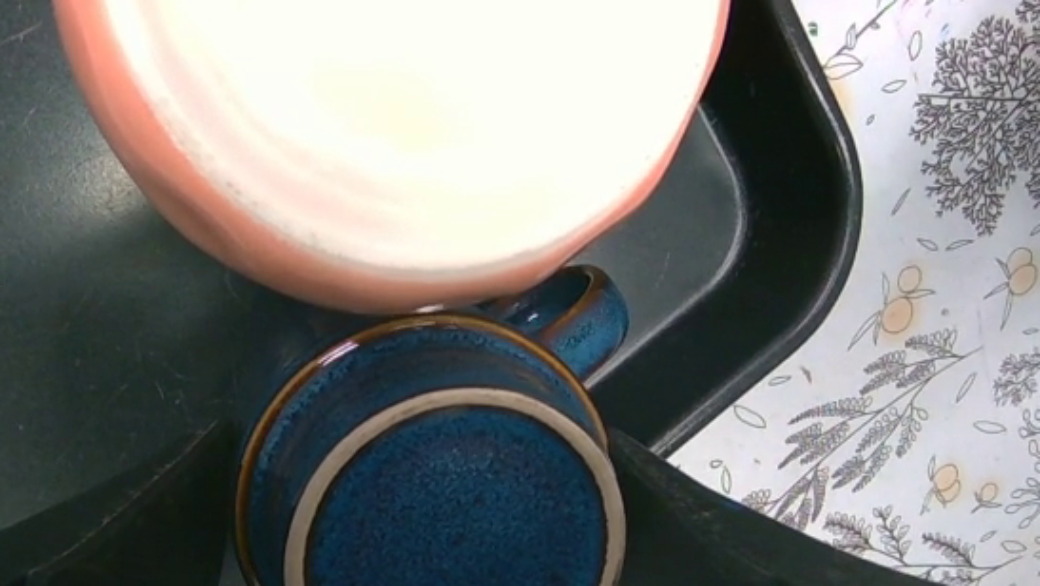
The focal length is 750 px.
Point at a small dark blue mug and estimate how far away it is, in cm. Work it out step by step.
Pixel: (432, 526)
Opposite edges: (238, 487), (618, 491)
Span in pixels = √((618 - 238)² + (491 - 487)²) = 380 px
Actual span ≈ 5.6 cm
Depth = focal length × actual span / span in pixels = 750 × 5.6 / 380 = 11.1 cm
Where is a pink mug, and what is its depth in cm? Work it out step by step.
Pixel: (251, 193)
Opposite edges: (88, 101), (696, 101)
Span in pixels = 696 - 88 = 608 px
Actual span ≈ 7.1 cm
Depth = focal length × actual span / span in pixels = 750 × 7.1 / 608 = 8.8 cm
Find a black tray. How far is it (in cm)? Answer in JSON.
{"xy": [27, 332], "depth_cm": 15.9}
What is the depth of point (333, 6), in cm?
7.8
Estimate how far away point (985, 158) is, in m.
0.215
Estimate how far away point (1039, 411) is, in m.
0.240
